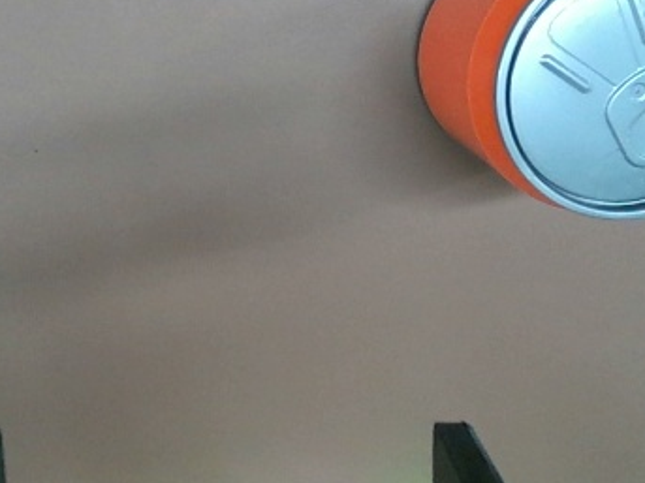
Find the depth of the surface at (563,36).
The camera is 424 mm from the surface at (563,36).
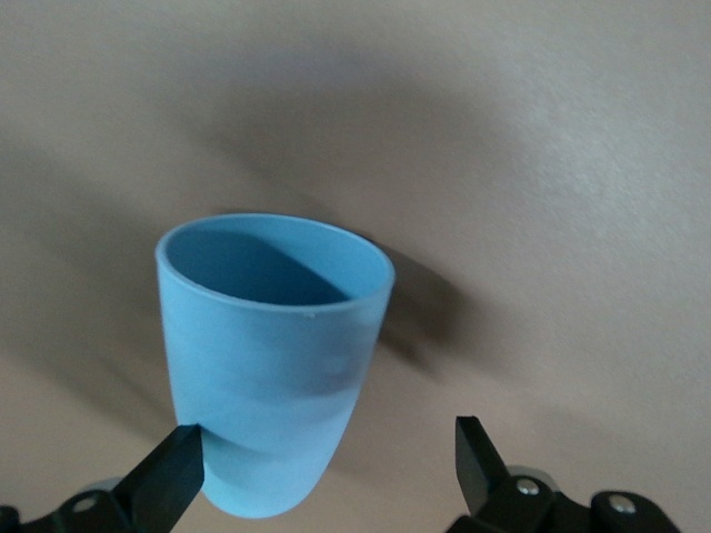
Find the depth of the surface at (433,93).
The camera is 147 mm from the surface at (433,93).
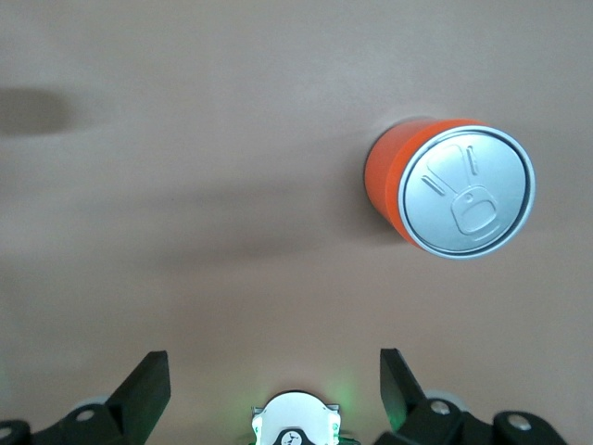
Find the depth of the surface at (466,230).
The camera is 441 mm from the surface at (466,230).
